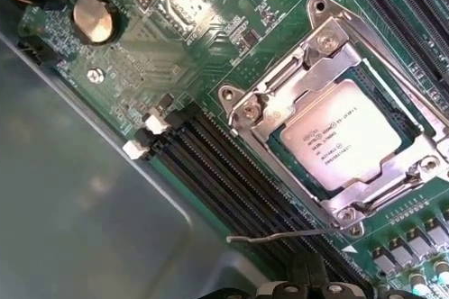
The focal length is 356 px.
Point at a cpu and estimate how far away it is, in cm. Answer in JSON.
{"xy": [340, 141], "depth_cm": 15.7}
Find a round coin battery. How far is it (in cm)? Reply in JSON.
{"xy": [93, 18], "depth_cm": 15.9}
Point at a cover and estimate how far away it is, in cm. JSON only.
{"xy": [333, 56], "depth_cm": 14.3}
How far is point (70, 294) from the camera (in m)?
0.13
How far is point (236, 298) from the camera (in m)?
0.10
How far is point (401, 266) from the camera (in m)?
0.19
